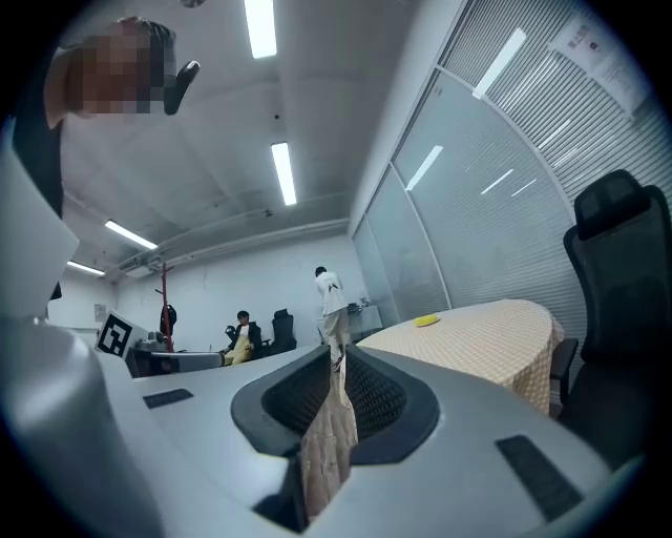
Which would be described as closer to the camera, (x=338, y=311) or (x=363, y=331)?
(x=338, y=311)

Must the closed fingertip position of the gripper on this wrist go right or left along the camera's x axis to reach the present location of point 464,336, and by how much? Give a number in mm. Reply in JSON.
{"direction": "right", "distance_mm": 528}

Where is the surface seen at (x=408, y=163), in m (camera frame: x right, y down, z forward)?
(0.697, -1.041, 1.332)

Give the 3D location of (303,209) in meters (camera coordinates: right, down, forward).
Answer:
(-0.800, -1.355, 3.494)

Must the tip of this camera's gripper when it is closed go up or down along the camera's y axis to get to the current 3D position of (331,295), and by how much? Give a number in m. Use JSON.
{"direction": "down", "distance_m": 0.374}

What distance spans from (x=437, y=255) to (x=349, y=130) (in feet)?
8.018

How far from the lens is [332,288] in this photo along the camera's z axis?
246.5 cm

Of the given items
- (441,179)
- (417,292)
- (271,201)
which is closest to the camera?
(441,179)

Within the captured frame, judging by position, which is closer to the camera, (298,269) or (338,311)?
(338,311)

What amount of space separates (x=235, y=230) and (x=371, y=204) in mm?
3456

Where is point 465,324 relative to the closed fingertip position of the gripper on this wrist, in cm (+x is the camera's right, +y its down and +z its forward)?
(64.4, 22.8, 54.1)

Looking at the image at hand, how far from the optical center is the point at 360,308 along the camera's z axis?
3.009 meters

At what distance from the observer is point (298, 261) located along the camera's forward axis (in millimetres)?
3552

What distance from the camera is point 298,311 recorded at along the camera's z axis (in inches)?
128.78

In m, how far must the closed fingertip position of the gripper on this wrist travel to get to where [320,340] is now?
3.406

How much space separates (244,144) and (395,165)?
2.381 meters

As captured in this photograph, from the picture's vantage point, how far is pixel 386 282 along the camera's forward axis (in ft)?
7.901

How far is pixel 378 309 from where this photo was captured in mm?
2948

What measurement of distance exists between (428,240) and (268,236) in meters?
2.987

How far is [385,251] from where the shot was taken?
2250 mm

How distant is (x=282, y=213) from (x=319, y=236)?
1.022 metres

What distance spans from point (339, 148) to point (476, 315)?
3111mm

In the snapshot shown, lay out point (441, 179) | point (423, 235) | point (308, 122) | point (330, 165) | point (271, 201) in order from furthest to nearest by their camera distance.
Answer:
point (271, 201) → point (330, 165) → point (308, 122) → point (423, 235) → point (441, 179)

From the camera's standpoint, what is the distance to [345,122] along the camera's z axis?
2.001 m

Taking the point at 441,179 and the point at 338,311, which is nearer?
the point at 441,179

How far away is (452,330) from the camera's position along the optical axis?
2.131 feet

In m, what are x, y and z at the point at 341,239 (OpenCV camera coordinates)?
(0.075, -0.700, 3.748)
